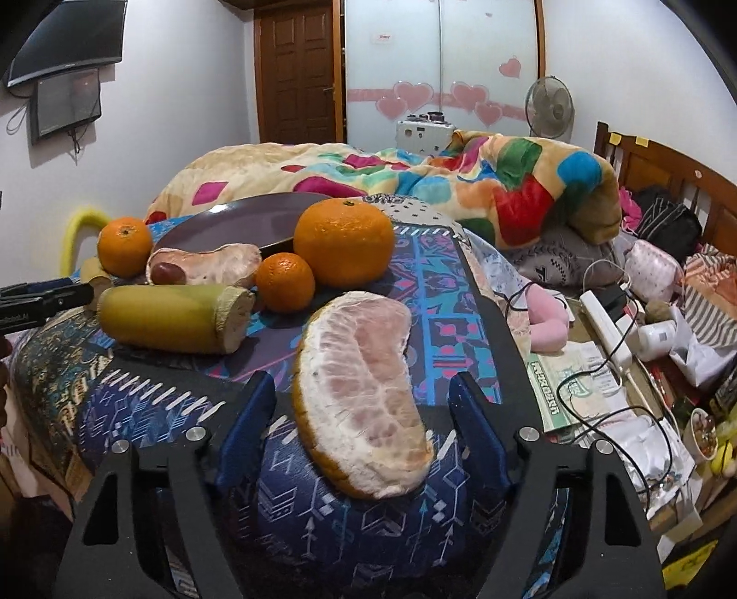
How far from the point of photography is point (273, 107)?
2.16 m

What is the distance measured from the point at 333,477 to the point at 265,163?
88.6 centimetres

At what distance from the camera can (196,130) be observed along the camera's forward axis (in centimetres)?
152.4

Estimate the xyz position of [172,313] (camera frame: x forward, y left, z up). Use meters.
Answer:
(0.118, 0.092, -0.004)

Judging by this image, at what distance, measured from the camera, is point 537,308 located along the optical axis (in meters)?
0.41

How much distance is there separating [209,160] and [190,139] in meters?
1.33

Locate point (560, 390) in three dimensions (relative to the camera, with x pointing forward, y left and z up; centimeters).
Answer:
(30.3, -26.9, -11.4)

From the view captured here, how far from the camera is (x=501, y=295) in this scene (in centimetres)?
39.8

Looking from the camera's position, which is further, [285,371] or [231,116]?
[231,116]

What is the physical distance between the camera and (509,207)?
1.608 feet

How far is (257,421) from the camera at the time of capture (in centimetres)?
8.9

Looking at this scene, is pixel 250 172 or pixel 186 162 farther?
pixel 186 162

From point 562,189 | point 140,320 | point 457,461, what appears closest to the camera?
point 457,461

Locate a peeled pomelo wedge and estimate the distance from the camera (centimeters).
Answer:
(362, 392), 10.1 centimeters

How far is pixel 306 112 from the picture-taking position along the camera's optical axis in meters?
2.19

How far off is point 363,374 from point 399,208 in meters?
0.23

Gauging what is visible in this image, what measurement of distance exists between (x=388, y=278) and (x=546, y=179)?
1.568 feet

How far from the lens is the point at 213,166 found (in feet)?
2.20
